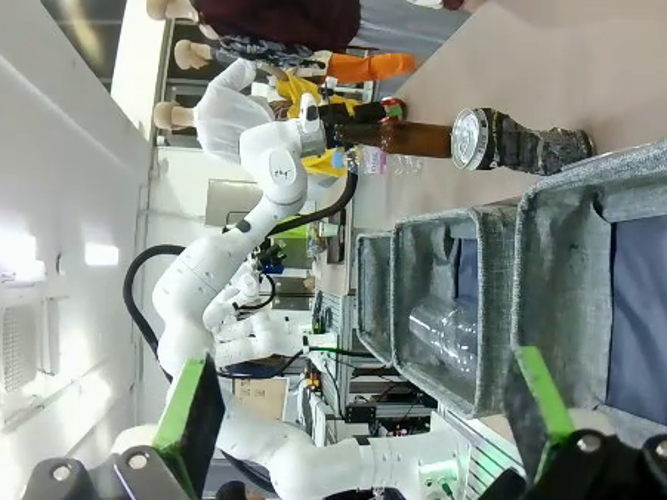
Depth of the spot at (280, 12) from the viewer? (Unit: cm) Answer: 189 centimetres
Estimate depth: the spot at (231, 83). (Unit: cm) Answer: 226 centimetres
Give me the depth of the spot at (79, 237). (Unit: cm) Answer: 365 centimetres
Which lies at a shorter distance from the camera: the spot at (31, 235) or the spot at (363, 416)? Answer: the spot at (363, 416)
